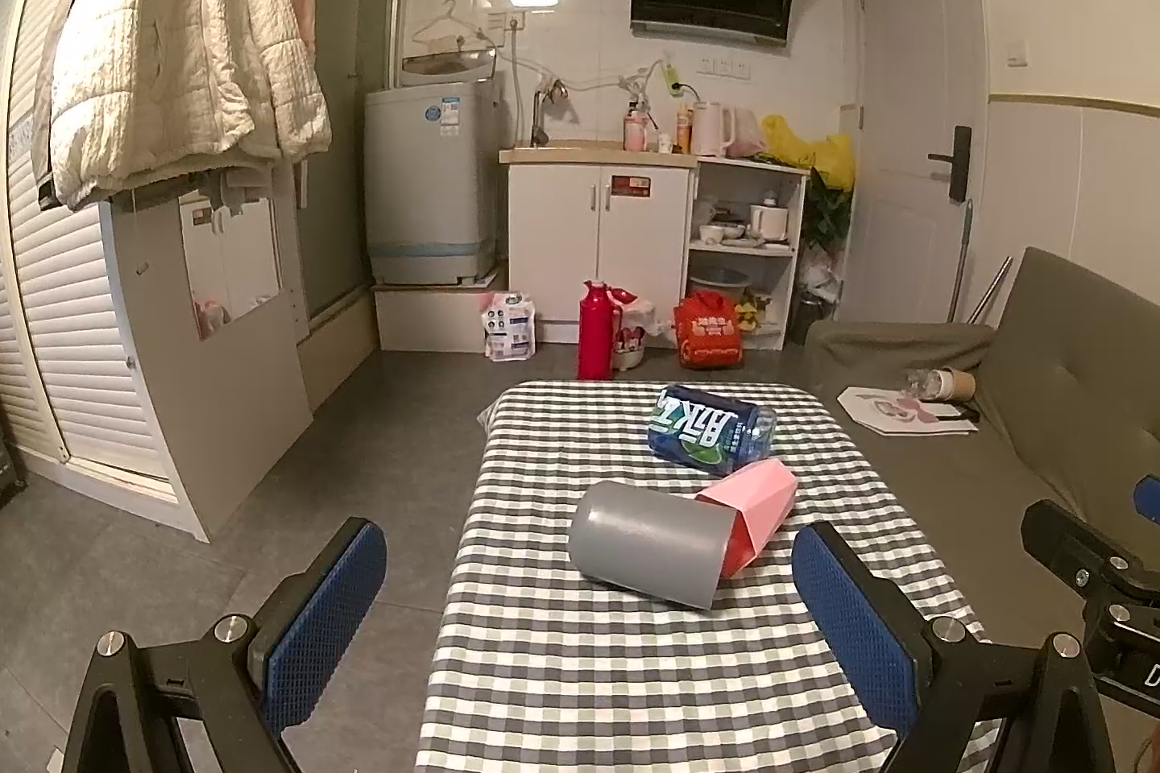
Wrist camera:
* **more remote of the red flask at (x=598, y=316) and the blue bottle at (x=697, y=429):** The red flask.
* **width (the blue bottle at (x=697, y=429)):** 0.07 metres.
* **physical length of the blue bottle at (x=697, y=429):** 0.11 metres.
